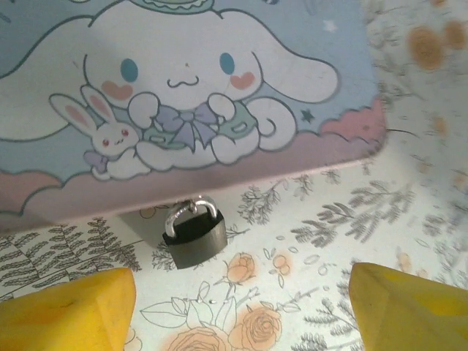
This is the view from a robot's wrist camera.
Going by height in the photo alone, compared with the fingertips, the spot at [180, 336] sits lower.
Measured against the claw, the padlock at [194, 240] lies left.
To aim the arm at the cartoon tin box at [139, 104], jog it 3 cm left and 5 cm up.
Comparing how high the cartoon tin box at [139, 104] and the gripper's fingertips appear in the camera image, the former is higher.
